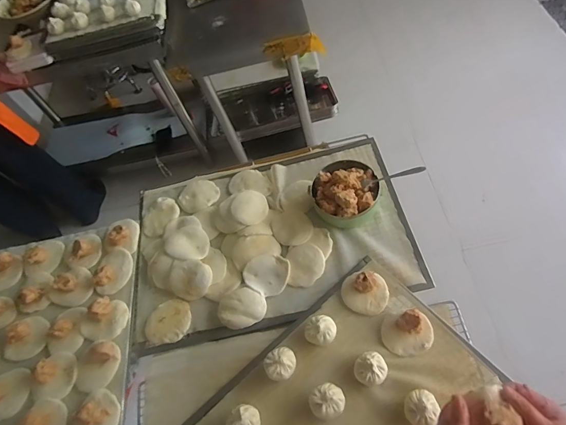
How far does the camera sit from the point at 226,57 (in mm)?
1336

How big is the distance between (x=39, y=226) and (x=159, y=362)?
1.485 meters

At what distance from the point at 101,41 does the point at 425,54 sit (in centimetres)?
168.0

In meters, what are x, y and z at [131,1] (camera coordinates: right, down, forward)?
(-0.494, -0.690, 1.312)

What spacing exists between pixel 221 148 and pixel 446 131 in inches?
47.41

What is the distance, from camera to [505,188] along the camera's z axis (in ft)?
5.497

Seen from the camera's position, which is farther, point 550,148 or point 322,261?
point 550,148

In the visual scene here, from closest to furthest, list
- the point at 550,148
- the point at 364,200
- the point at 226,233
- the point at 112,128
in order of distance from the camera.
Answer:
the point at 364,200 < the point at 226,233 < the point at 550,148 < the point at 112,128

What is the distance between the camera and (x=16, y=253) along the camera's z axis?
3.065 feet

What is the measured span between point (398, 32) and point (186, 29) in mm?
1319

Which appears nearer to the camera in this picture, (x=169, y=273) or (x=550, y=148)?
(x=169, y=273)

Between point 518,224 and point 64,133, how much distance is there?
7.393ft

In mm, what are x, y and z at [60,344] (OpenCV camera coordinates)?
(-444, 267, 795)

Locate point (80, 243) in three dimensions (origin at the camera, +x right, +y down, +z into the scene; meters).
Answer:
(-0.458, 0.072, 0.902)

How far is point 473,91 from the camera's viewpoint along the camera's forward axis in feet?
6.713

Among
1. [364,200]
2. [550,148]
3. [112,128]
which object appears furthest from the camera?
[112,128]

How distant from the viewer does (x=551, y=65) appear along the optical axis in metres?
1.951

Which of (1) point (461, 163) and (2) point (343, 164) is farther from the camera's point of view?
(1) point (461, 163)

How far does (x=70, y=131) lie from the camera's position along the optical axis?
208.7 centimetres

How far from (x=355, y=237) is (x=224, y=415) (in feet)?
1.372

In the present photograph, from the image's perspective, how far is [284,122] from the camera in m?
1.754

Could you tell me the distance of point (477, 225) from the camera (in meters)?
1.703

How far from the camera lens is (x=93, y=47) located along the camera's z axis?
1.411m
